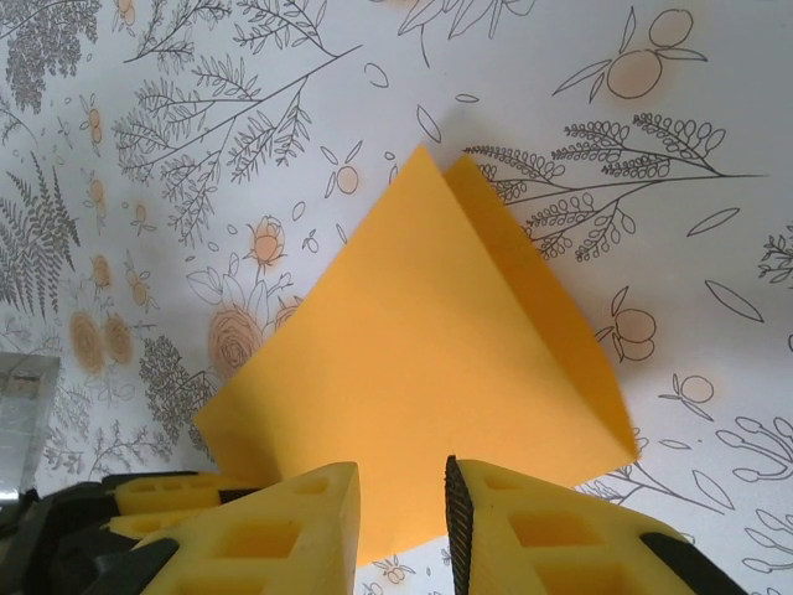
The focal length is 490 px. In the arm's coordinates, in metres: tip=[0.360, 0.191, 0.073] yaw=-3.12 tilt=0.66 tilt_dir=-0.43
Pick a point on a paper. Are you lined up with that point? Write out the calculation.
Paper: pixel (416, 341)
Spot straight below the gripper: (517, 391)
Offset right in the image ~ -0.034 m
Offset up in the image ~ 0.011 m
Image right, in the arm's axes = (cos(yaw), sin(yaw)) = (cos(-3.12), sin(-3.12)) = (-1.000, -0.022)
Image up, in the arm's axes = (-sin(yaw), cos(yaw)) = (0.022, -1.000)
Move = offset right * image right + offset up * image up = -0.034 * (-1.000, -0.022) + 0.011 * (0.022, -1.000) = (0.034, -0.010) m
New position = tip + move = (0.360, 0.191) + (0.034, -0.010) = (0.394, 0.181) m
Length of the move = sqrt(0.034**2 + (-0.010)**2) = 0.035 m
Lined up (within 0.02 m)? 0.035 >= 0.02, so no
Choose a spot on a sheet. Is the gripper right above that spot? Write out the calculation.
Sheet: pixel (200, 148)
Spot straight below the gripper: (517, 391)
Offset right in the image ~ -0.140 m
Offset up in the image ~ 0.080 m
Image right, in the arm's axes = (cos(yaw), sin(yaw)) = (cos(-3.12), sin(-3.12)) = (-1.000, -0.022)
Image up, in the arm's axes = (-sin(yaw), cos(yaw)) = (0.022, -1.000)
Move = offset right * image right + offset up * image up = -0.140 * (-1.000, -0.022) + 0.080 * (0.022, -1.000) = (0.142, -0.077) m
New position = tip + move = (0.360, 0.191) + (0.142, -0.077) = (0.502, 0.114) m
Length of the move = sqrt(0.142**2 + (-0.077)**2) = 0.162 m
Lined up (within 0.02 m)? 0.162 >= 0.02, so no
